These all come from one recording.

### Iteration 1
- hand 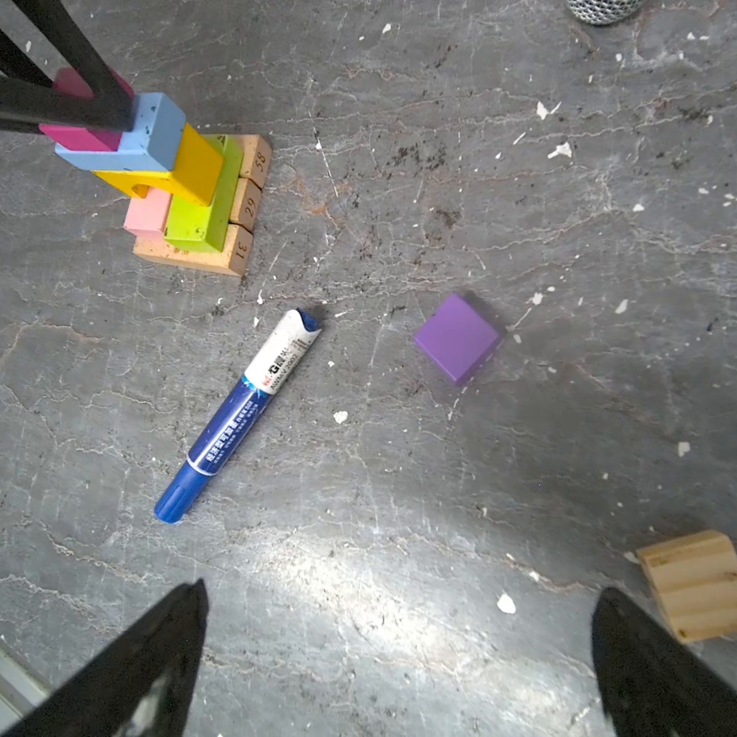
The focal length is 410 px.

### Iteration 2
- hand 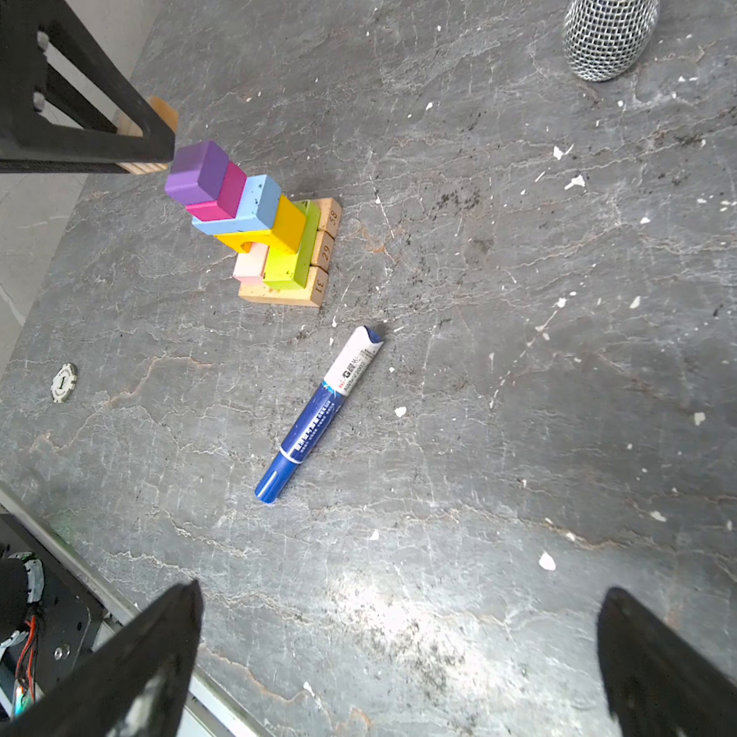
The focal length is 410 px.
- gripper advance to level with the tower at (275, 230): 9 inches
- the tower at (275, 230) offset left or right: 3 inches to the left
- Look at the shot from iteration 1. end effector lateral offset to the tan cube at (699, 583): 4 inches to the right
